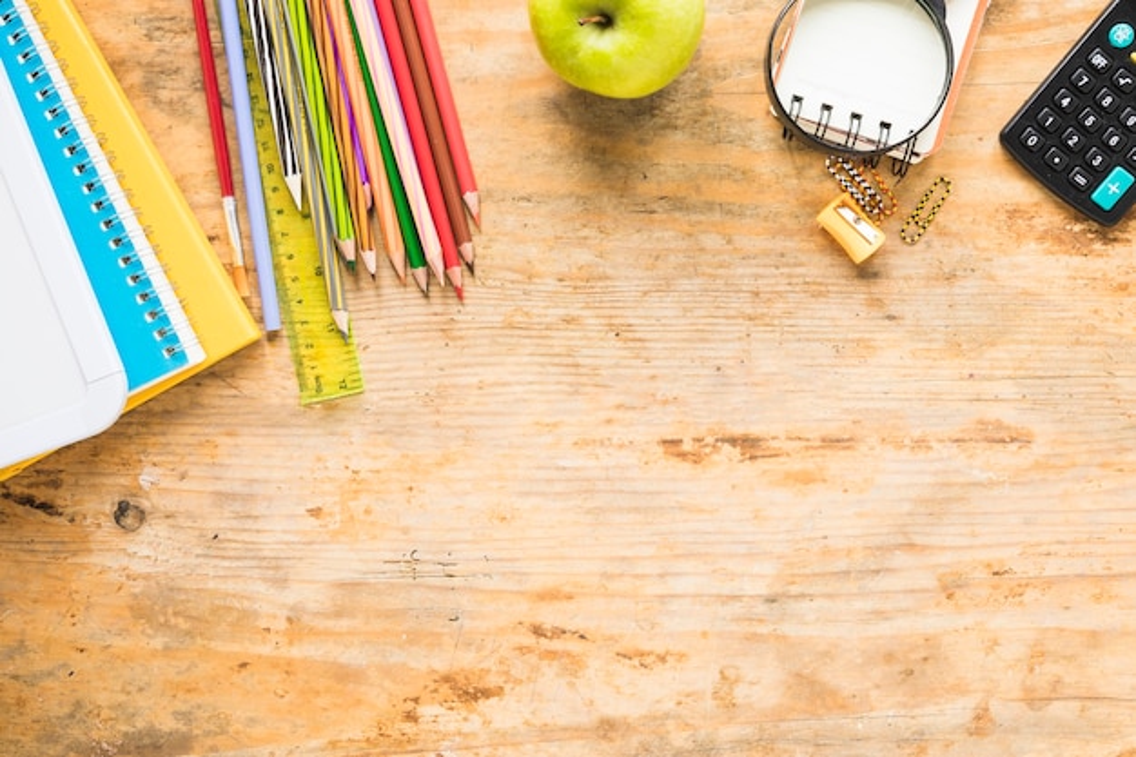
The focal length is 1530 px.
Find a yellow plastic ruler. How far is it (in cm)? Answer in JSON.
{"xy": [300, 271], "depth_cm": 63.9}
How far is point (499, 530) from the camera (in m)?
0.637
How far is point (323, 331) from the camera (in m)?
0.636
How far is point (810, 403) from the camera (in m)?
0.635
